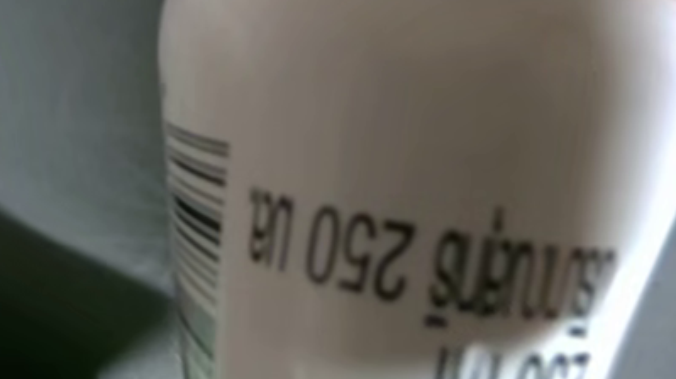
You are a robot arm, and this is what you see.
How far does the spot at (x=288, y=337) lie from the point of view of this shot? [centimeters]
6.1 cm
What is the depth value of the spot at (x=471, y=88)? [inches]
2.1 in
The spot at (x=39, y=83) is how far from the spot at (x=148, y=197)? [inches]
1.0 in
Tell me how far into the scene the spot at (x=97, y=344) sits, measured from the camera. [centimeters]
10.3 cm
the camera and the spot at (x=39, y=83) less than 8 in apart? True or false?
True
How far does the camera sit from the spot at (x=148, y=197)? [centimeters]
9.2 cm
